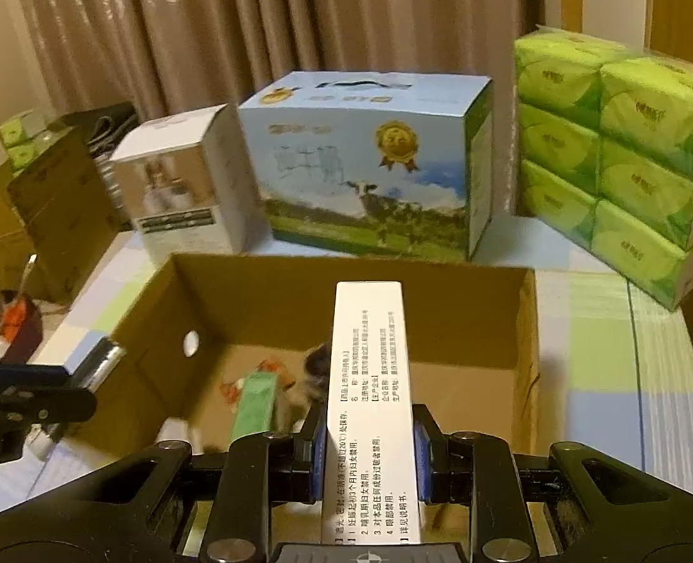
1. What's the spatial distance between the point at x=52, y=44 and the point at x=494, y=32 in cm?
162
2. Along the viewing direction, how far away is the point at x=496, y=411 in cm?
39
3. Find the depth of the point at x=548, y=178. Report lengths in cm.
54
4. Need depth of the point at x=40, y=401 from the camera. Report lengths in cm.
18
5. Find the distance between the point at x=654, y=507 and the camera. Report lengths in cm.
6
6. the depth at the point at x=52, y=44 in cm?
142
